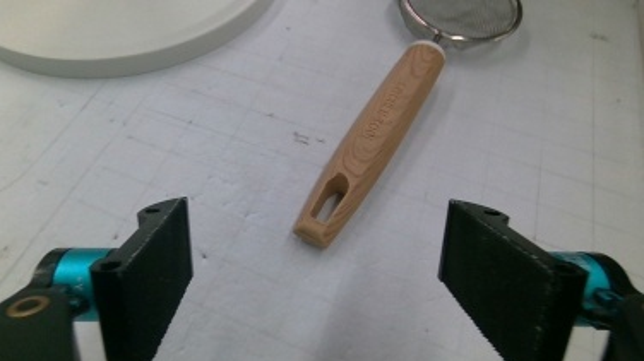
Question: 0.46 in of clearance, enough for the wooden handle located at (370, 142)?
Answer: no

